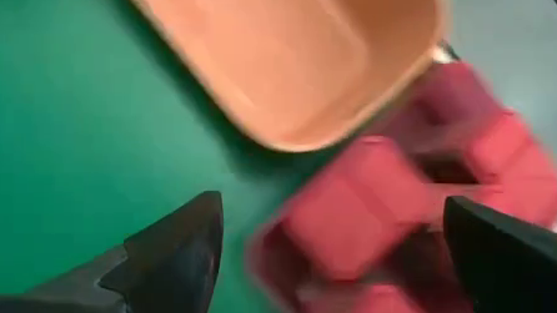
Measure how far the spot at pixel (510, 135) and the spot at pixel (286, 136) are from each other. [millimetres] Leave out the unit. 139
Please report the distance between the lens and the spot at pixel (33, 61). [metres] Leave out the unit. 0.257
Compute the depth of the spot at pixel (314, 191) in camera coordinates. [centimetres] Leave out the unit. 19.8
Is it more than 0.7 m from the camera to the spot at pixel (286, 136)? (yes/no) no
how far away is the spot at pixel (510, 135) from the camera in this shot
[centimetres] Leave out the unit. 22.9
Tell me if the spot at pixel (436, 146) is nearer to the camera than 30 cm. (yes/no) yes
